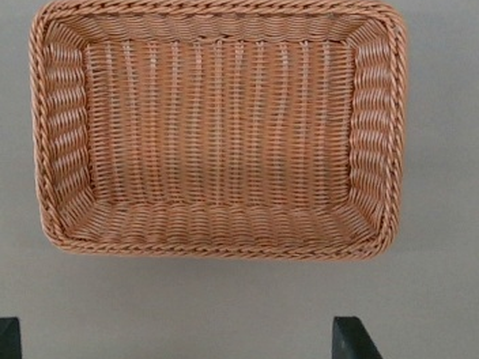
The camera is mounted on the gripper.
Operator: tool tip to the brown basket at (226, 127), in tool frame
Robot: Right: 2.6 cm, then up: 3.1 cm, then forward: 38.9 cm.
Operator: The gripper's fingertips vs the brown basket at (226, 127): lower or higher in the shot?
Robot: Lower.
